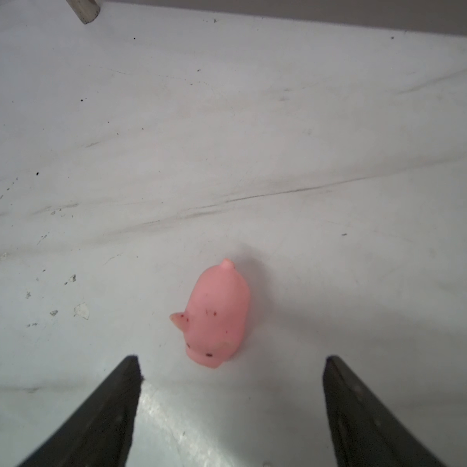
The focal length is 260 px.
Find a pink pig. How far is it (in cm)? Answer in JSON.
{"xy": [211, 320], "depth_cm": 12.1}
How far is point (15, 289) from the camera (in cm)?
19.3
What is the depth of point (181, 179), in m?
0.18
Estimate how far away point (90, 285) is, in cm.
17.6
